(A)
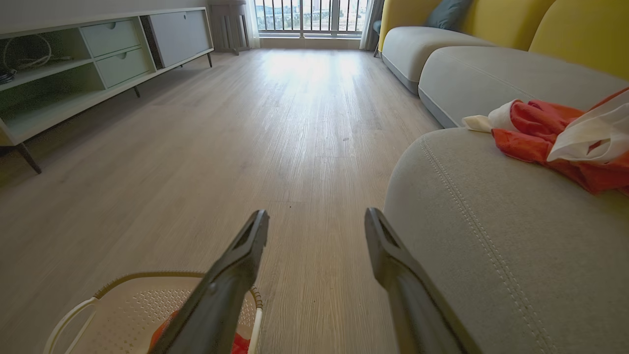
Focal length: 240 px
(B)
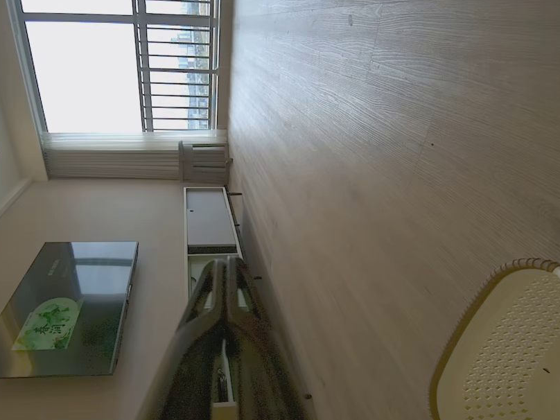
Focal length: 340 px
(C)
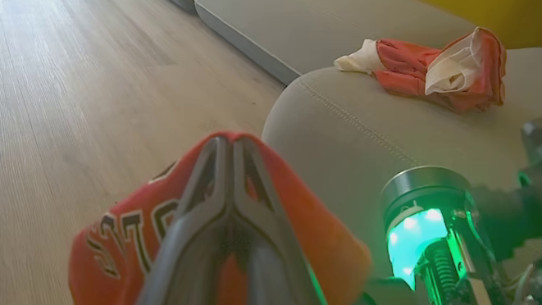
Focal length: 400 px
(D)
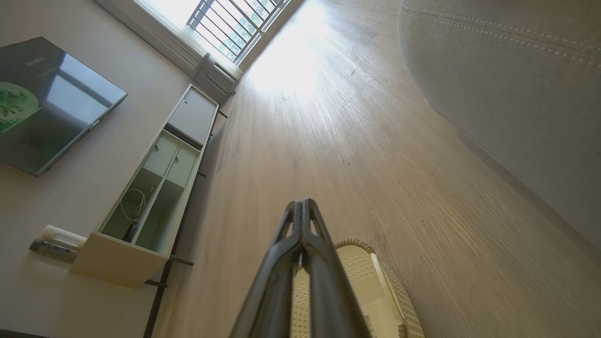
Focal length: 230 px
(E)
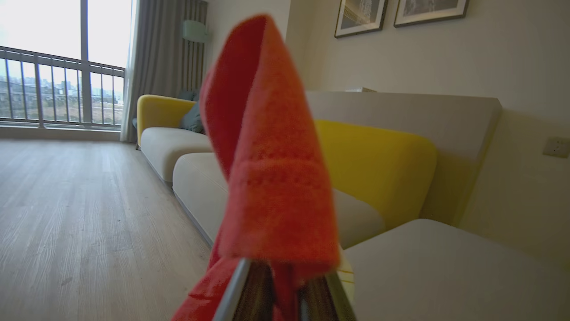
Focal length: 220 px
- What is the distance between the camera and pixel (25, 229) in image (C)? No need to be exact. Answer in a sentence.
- Looking through the camera, pixel (25, 229) in image (C) is about 0.75 m away.
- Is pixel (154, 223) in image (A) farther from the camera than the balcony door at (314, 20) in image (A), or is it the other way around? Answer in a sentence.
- Between pixel (154, 223) in image (A) and the balcony door at (314, 20) in image (A), the object deeper in the scene is the balcony door at (314, 20) in image (A).
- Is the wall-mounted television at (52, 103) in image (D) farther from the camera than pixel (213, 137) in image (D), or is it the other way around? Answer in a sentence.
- Ranking the wall-mounted television at (52, 103) in image (D) and pixel (213, 137) in image (D) by depth, the farther comes out as pixel (213, 137) in image (D).
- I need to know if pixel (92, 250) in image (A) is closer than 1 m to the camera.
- yep
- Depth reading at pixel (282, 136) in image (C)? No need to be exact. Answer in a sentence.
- Pixel (282, 136) in image (C) has a depth from the camera of 0.75 m.
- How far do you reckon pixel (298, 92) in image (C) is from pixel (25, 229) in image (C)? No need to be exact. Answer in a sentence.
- The actual distance between pixel (298, 92) in image (C) and pixel (25, 229) in image (C) is close to 0.58 m.
